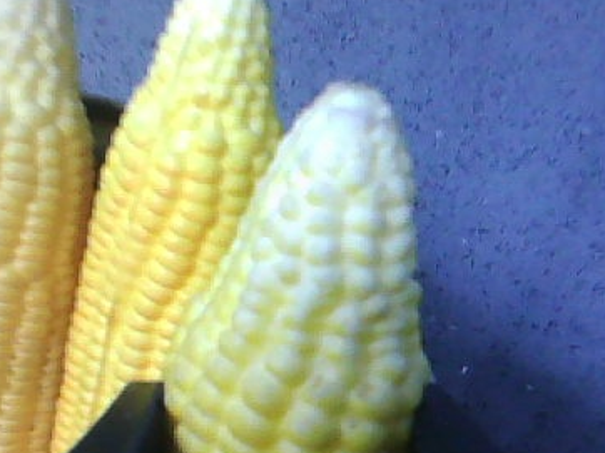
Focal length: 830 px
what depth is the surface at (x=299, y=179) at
The surface at (x=299, y=179) sits about 102 mm away.

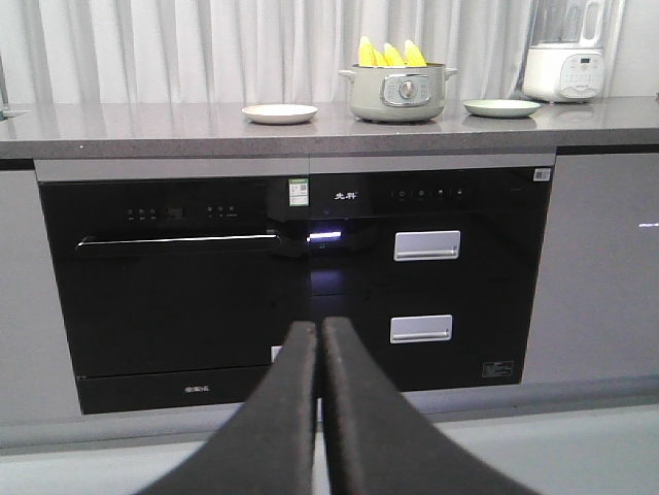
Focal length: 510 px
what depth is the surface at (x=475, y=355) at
The surface at (x=475, y=355) sits about 1397 mm away.

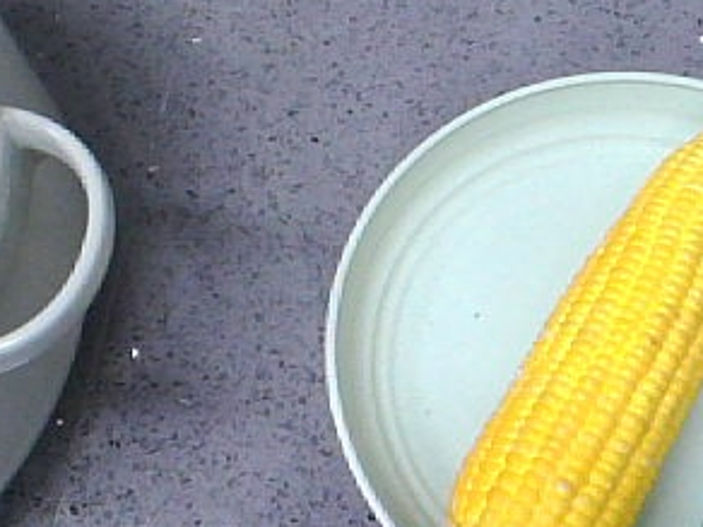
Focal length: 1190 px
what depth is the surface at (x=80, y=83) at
The surface at (x=80, y=83) sits about 459 mm away.

